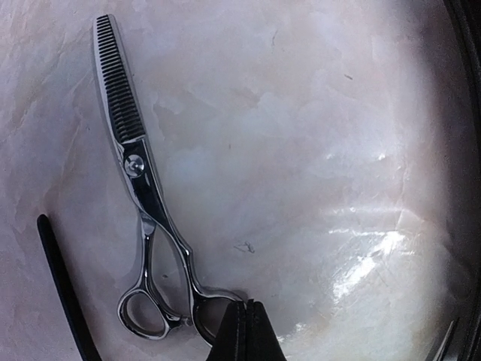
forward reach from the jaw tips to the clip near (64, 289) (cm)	0.6
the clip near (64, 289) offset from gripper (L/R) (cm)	left by 8.6
